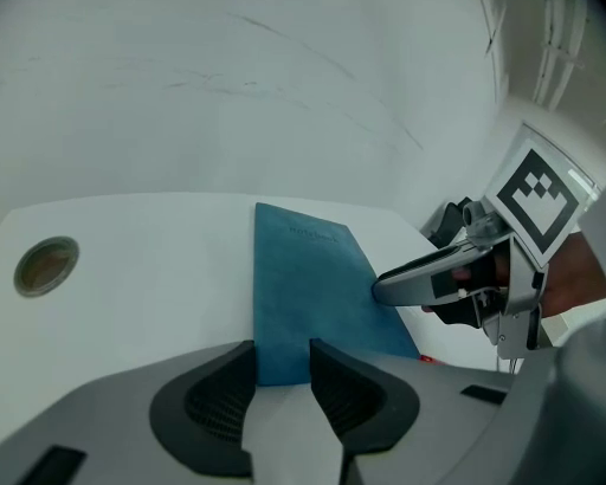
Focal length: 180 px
farther one between the point at (315, 290) and the point at (363, 278):
point at (363, 278)
camera depth of the point at (226, 341) (metres):
0.097
depth reading for the point at (250, 152) (metres):
0.408
the point at (298, 95) depth estimate (metres):
0.374
